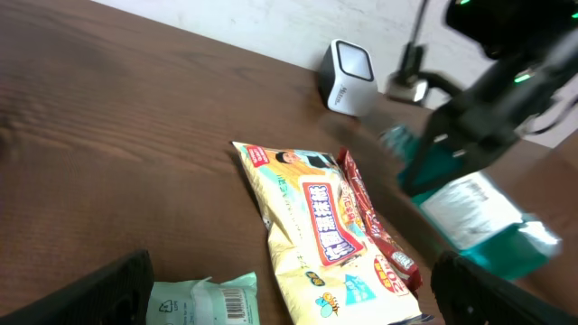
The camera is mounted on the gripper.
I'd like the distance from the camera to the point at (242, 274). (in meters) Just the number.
0.243
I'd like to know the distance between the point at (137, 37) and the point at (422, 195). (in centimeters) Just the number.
45.3
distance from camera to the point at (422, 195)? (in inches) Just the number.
11.2
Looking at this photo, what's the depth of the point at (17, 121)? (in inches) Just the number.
10.3
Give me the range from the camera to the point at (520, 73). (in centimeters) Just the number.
23.9
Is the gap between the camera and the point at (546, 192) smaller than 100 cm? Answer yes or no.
Yes
